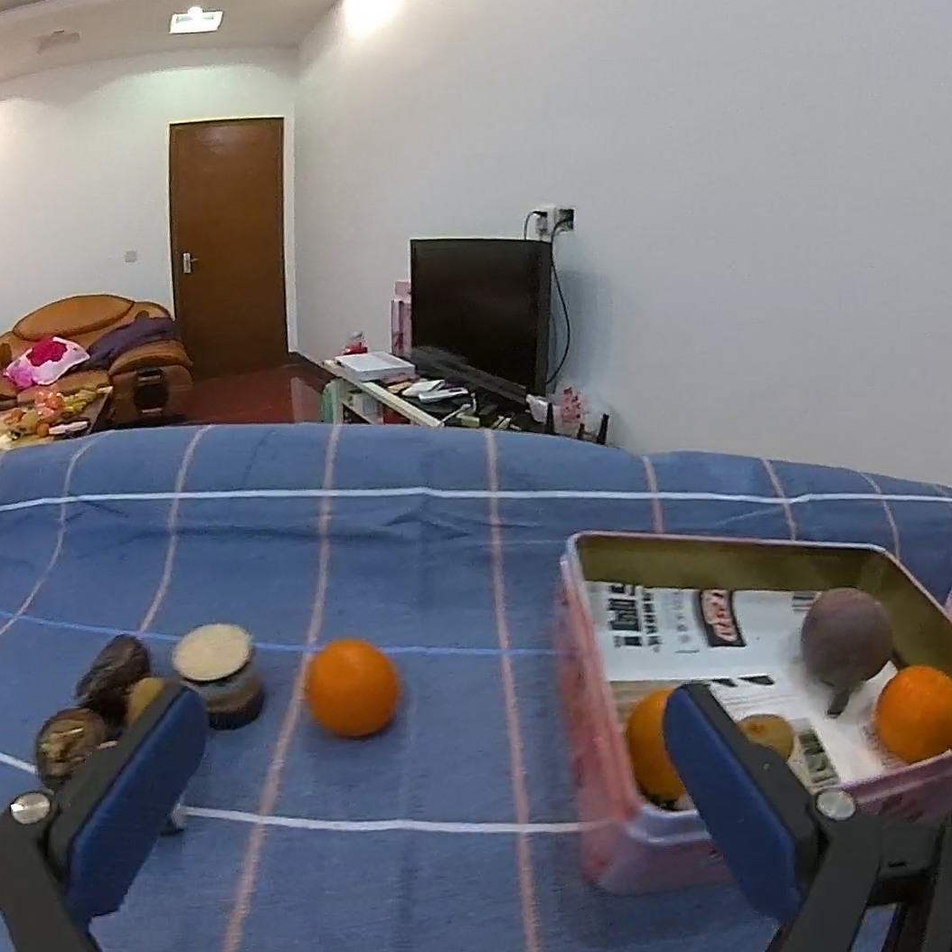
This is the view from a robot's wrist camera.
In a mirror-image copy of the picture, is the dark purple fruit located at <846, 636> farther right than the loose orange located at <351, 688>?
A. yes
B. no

B

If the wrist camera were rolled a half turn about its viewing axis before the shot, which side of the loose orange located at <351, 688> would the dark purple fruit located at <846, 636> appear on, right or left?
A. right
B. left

B

